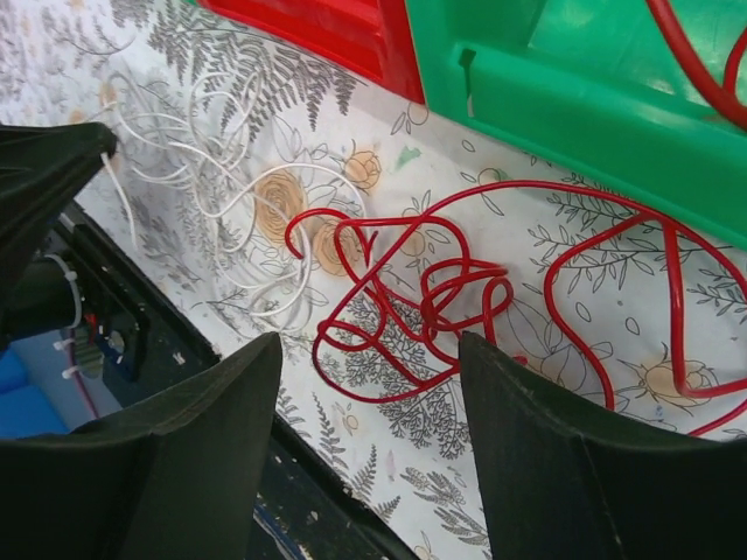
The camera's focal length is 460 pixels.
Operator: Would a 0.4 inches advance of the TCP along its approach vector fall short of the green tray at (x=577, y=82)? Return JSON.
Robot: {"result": true}
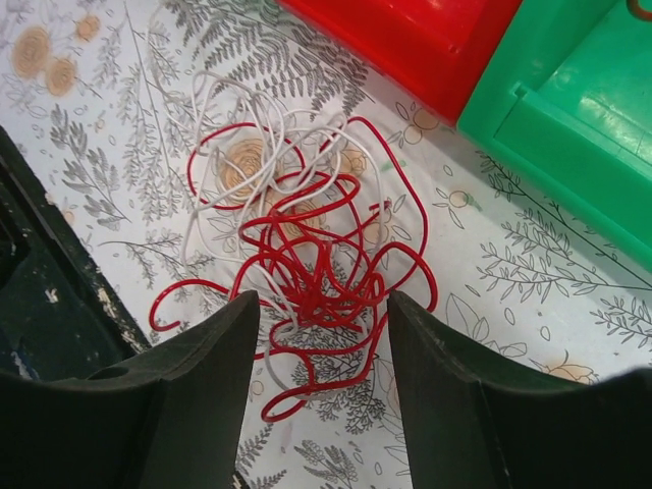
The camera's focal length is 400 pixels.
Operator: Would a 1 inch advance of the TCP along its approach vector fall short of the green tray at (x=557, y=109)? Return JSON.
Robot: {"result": true}
